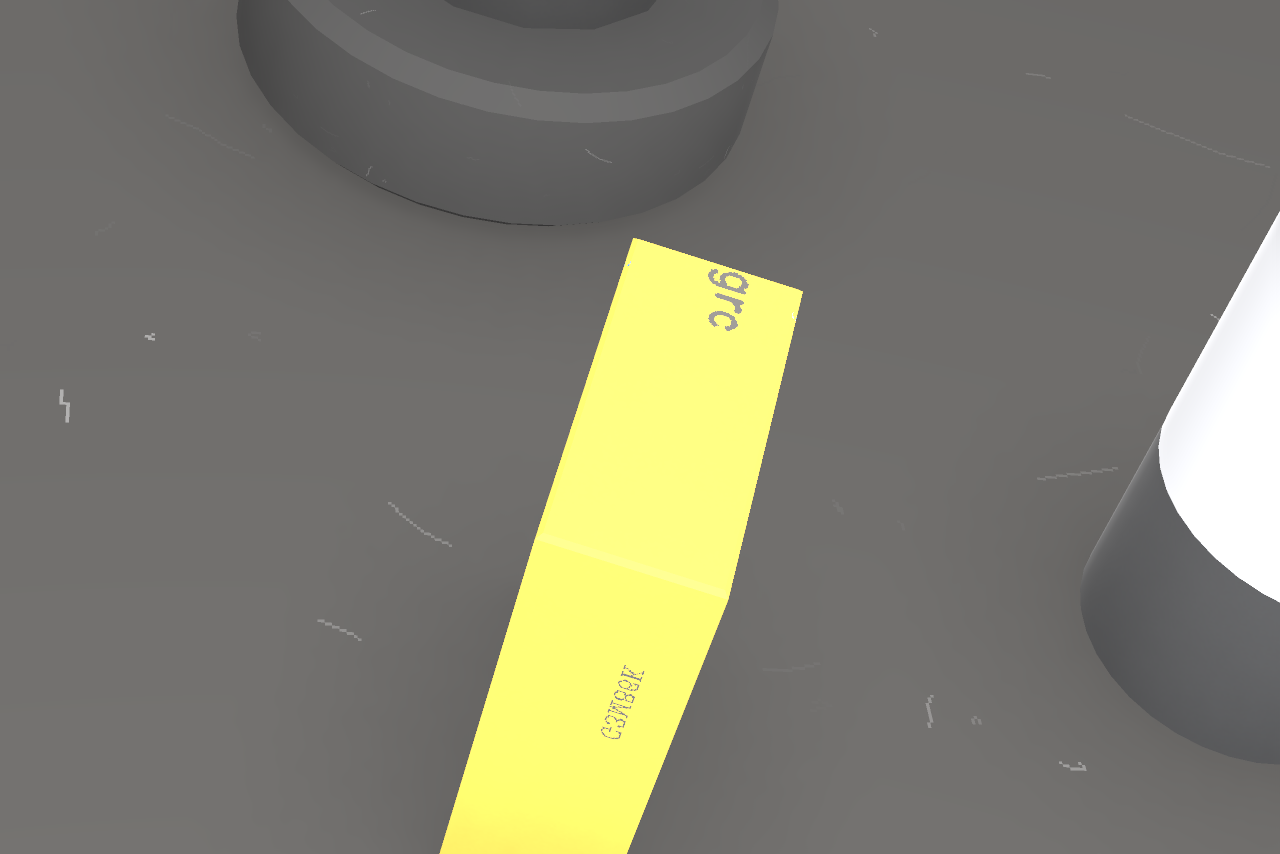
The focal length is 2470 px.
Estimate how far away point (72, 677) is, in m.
0.401
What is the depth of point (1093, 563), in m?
0.462
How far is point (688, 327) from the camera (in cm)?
36.5
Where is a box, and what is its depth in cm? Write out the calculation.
Pixel: (628, 560)
Edges: (533, 544), (726, 603)
Apparent size = √((726 − 533)² + (603 − 544)²) = 202 px
Real size ≈ 2.7 cm
Depth = focal length × real size ÷ apparent size = 2470 × 2.7 ÷ 202 = 33.0 cm
